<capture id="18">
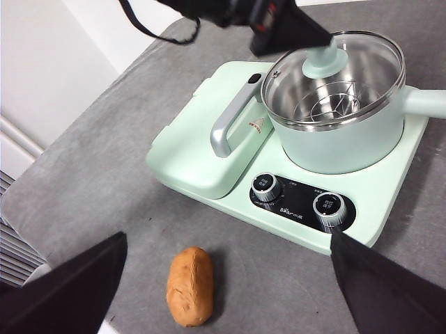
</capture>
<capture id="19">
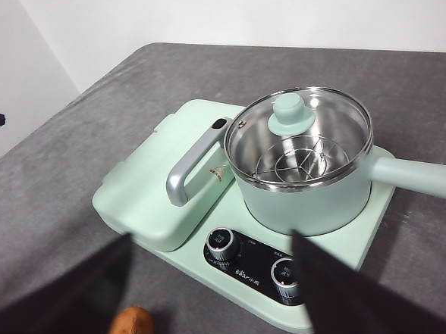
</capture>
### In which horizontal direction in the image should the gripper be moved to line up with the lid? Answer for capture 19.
Right

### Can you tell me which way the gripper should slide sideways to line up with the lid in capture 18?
Right

